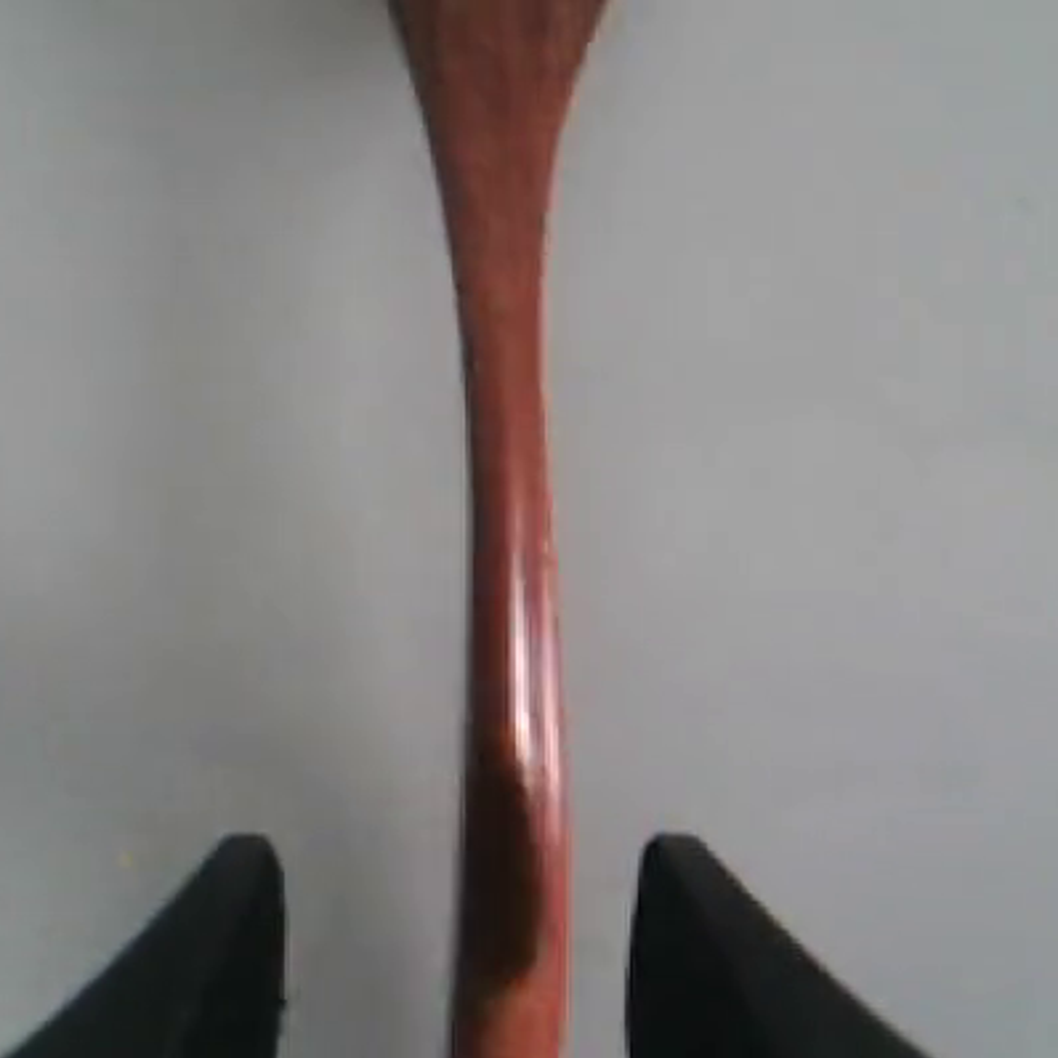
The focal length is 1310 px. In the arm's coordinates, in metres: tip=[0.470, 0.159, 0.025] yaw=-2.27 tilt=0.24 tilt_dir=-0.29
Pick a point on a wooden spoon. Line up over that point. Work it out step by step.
Wooden spoon: at (493, 65)
Going straight down, the gripper lands at: (480, 844)
Offset right in the picture ~ -0.001 m
Offset up in the picture ~ 0.082 m
Picture right, in the arm's axes = (cos(yaw), sin(yaw)) = (cos(-2.27), sin(-2.27)) = (-0.644, -0.765)
Picture up, in the arm's axes = (-sin(yaw), cos(yaw)) = (0.765, -0.644)
Move = offset right * picture right + offset up * picture up = -0.001 * (-0.644, -0.765) + 0.082 * (0.765, -0.644) = (0.063, -0.052) m
New position = tip + move = (0.470, 0.159) + (0.063, -0.052) = (0.533, 0.107) m
Distance to move = sqrt(0.063**2 + (-0.052)**2) = 0.082 m
Lined up to begin with (within 0.02 m)? 0.082 >= 0.02, so no
